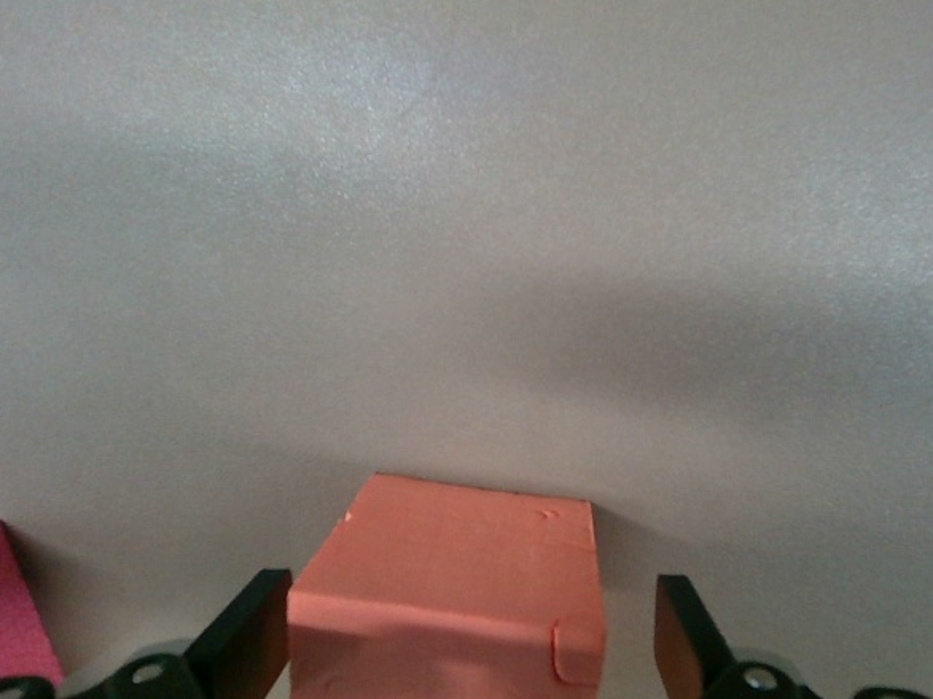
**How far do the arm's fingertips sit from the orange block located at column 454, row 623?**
5.1 cm

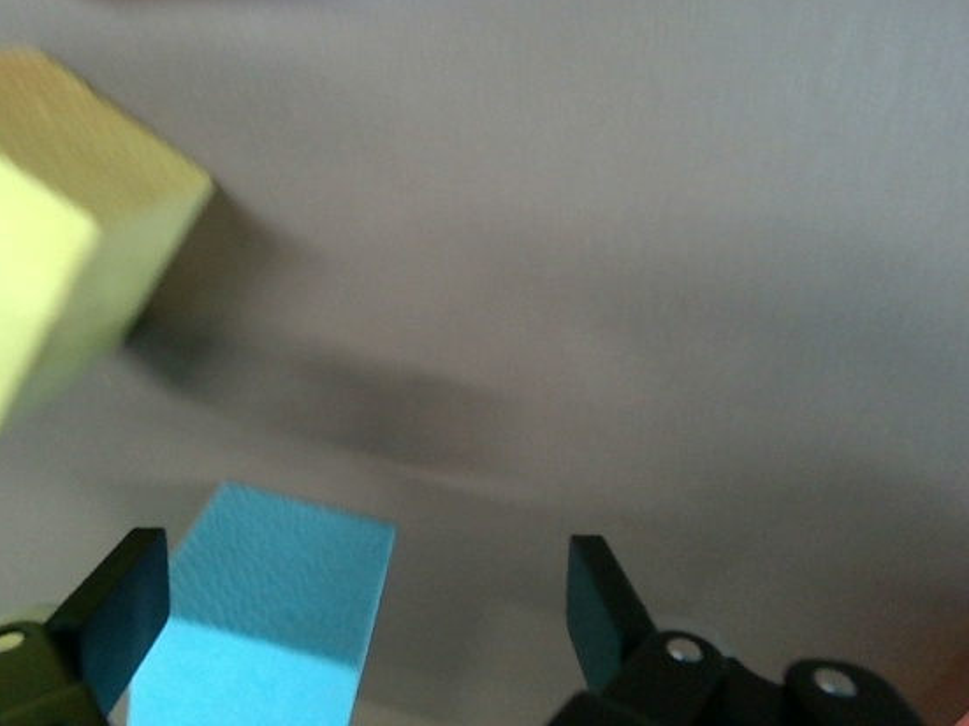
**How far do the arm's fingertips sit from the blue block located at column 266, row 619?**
3.1 cm

